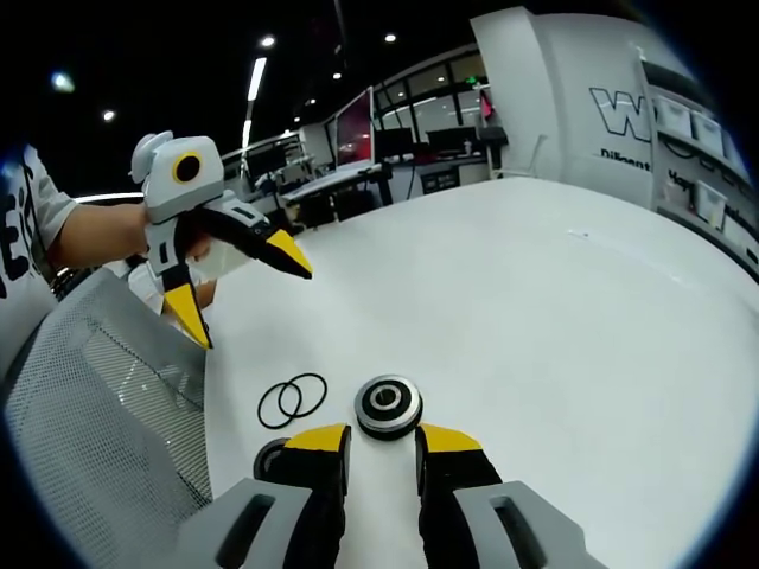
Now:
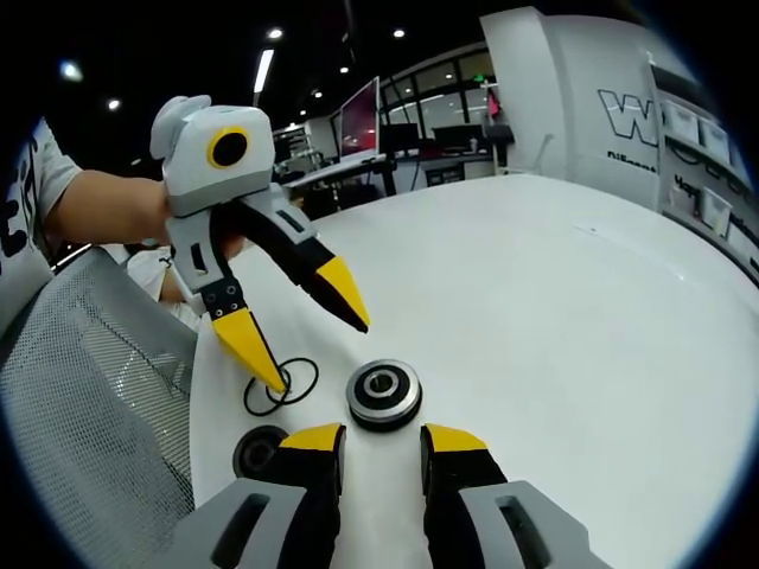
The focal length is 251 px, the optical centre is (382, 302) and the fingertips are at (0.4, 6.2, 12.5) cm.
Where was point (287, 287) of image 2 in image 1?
[290, 301]
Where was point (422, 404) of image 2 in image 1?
[423, 415]
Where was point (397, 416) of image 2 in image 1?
[400, 426]
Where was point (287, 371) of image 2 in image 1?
[297, 386]
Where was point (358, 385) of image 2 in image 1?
[365, 399]
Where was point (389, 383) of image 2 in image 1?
[393, 397]
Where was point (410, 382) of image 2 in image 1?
[412, 395]
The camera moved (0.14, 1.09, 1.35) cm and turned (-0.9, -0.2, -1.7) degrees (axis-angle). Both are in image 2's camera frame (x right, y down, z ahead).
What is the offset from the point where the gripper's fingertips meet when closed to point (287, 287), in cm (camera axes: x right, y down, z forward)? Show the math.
Same point in image 1: (290, 301)
Lens distortion: small
Without the rotation = (290, 301) rotated by (0.9, 0.2, 1.7) degrees = (291, 294)
Disparity in y = 294 - 287 = 7 px, too small to triangulate
Depth ≈ 29.4 cm
Right of the camera ≈ -11.7 cm
Down from the camera ≈ -1.9 cm
From the fingertips = (right, down, depth) - fingertips = (-11.7, -1.9, 29.4) - (0.4, 6.2, 12.5) = (-12.1, -8.1, 16.9) cm
If I closed now, would that point be between the fingertips? no
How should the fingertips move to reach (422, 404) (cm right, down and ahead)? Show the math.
Same point in image 1: (423, 415)
Lens distortion: small
Without the rotation = (423, 415) rotated by (0.9, 0.2, 1.7) degrees = (420, 412)
Disparity in y = 412 - 404 = 8 px, too small to triangulate
Depth ≈ 13.9 cm
Right of the camera ≈ 2.4 cm
Down from the camera ≈ 6.0 cm
From the fingertips = (right, down, depth) - fingertips = (2.4, 6.0, 13.9) - (0.4, 6.2, 12.5) = (2.0, -0.2, 1.4) cm
If I closed now, would that point be between the fingertips? maybe
